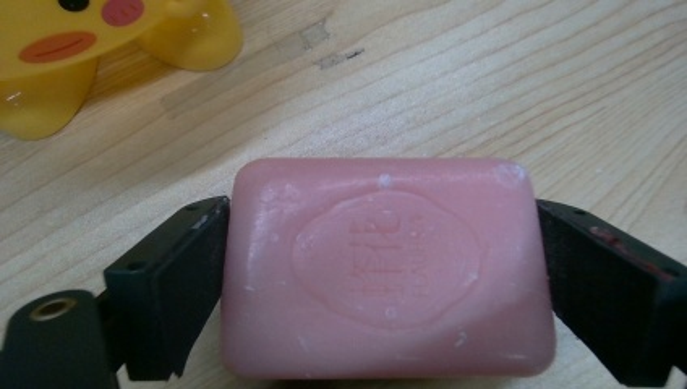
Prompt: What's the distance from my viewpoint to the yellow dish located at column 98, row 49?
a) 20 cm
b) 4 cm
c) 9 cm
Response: c

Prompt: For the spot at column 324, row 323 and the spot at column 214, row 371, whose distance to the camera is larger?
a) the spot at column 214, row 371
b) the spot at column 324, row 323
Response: a

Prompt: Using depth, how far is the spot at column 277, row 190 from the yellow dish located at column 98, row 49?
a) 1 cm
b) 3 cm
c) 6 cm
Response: c

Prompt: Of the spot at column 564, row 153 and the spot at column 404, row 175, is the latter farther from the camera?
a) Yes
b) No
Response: b

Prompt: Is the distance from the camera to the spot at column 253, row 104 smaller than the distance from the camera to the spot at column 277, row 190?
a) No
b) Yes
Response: a

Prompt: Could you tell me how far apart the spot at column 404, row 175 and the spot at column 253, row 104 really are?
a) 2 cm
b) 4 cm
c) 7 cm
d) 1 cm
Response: c

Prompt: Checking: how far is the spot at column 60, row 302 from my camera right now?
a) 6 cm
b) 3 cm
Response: a

